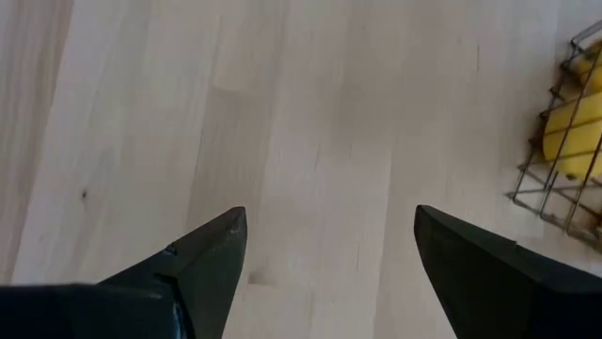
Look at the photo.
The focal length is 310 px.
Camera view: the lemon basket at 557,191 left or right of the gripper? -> right
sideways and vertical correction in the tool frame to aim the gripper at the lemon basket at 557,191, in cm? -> 20.7 to the right, 5.3 down
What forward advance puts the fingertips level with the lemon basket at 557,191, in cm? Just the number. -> 13.8
